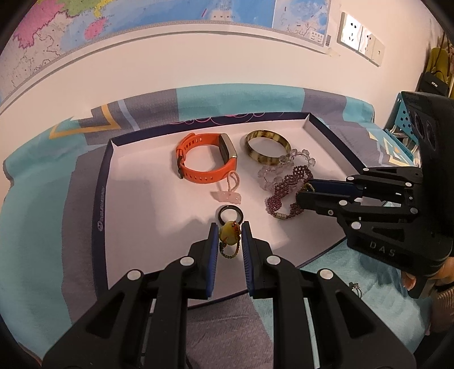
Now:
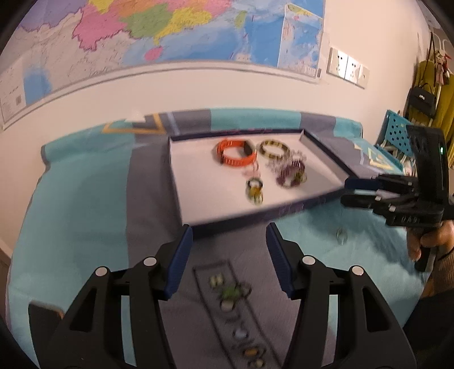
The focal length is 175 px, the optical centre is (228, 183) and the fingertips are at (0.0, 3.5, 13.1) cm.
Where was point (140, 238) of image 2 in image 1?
[75, 298]
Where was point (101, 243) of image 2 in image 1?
[46, 297]
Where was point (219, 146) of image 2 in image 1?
[179, 148]
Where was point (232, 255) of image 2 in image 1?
[189, 341]
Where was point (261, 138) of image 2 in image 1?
[248, 128]
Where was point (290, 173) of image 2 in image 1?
[289, 191]
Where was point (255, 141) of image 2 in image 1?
[238, 133]
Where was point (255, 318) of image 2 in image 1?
out of view
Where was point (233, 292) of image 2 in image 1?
out of view
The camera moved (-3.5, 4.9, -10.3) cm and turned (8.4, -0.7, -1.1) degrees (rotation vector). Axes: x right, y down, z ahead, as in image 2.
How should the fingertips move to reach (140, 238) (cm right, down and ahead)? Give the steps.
In image 1: (75, 298)
Lens distortion: too large to triangulate
Depth by eye ≈ 16.9 cm
Right of the camera ≈ -9.8 cm
Down from the camera ≈ 6.1 cm
Offset = (right, down, depth) - fingertips = (-9.8, 6.1, 16.9) - (0.0, 3.5, 13.1) = (-9.8, 2.6, 3.8) cm
Would closing now pinch that exact spot? no
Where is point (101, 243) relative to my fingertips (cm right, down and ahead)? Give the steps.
In image 1: (46, 297)
Lens distortion: too large to triangulate
Depth by eye ≈ 15.2 cm
Right of the camera ≈ -14.7 cm
Down from the camera ≈ 7.0 cm
Offset = (right, down, depth) - fingertips = (-14.7, 7.0, 15.2) - (0.0, 3.5, 13.1) = (-14.7, 3.5, 2.1) cm
Would closing now pinch that exact spot? no
